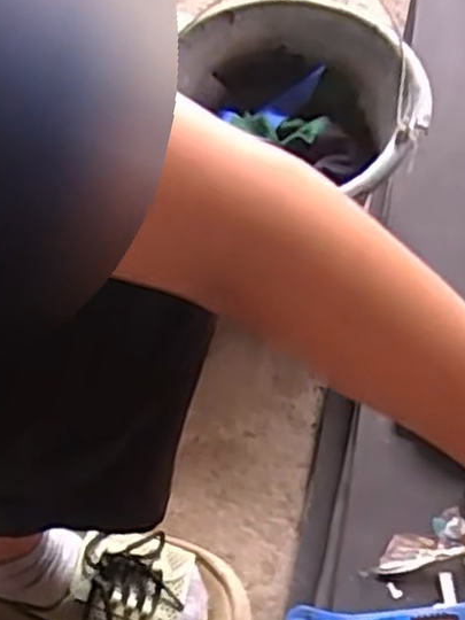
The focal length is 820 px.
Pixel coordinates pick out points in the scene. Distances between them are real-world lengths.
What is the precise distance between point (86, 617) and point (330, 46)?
0.531m

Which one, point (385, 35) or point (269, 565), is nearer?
point (269, 565)

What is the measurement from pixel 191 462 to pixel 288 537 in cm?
10.4

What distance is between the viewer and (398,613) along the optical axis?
0.551 metres

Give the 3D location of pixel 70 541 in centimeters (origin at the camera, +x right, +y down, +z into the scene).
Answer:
(-11.5, 16.5, 57.3)

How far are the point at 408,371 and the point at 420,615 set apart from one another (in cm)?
33.0

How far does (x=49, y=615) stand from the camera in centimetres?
57.4

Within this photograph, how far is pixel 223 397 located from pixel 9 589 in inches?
9.93

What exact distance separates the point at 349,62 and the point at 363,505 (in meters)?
0.405

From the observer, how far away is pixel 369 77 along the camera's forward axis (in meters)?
0.777

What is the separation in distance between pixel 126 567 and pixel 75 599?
41mm

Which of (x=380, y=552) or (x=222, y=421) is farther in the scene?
(x=222, y=421)

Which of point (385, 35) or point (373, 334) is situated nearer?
point (373, 334)

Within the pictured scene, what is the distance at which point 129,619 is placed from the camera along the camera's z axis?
1.819ft

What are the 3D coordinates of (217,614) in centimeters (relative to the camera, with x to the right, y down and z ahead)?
(-1.1, 22.4, 58.8)

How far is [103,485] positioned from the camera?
455mm

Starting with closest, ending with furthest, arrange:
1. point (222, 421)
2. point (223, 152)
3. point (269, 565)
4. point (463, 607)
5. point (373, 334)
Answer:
1. point (223, 152)
2. point (373, 334)
3. point (463, 607)
4. point (269, 565)
5. point (222, 421)

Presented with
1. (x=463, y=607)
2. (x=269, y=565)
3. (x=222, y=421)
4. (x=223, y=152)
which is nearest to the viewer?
(x=223, y=152)

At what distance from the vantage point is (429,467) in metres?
0.632

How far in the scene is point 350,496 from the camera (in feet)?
1.985

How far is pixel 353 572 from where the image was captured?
1.888 feet

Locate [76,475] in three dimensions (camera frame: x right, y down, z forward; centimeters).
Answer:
(-8.5, 9.1, 44.2)

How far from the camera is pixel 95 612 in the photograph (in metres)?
0.549
